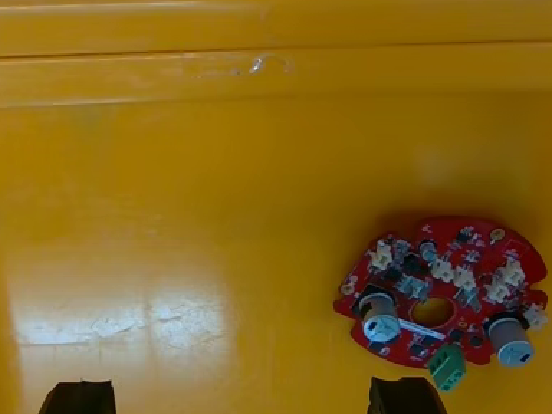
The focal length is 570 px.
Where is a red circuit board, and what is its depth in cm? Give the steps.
Position in the image: (483, 255)
Endpoints: (339, 296), (531, 287)
Apparent size = √((531 - 339)² + (296 - 287)²) = 192 px
Actual size ≈ 8.7 cm
Depth = focal length × actual size / apparent size = 570 × 8.7 / 192 = 25.8 cm
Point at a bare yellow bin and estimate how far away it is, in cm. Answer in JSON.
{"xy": [160, 61], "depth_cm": 16.2}
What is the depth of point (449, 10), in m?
0.158
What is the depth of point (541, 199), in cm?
25.0
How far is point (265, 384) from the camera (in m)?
0.281
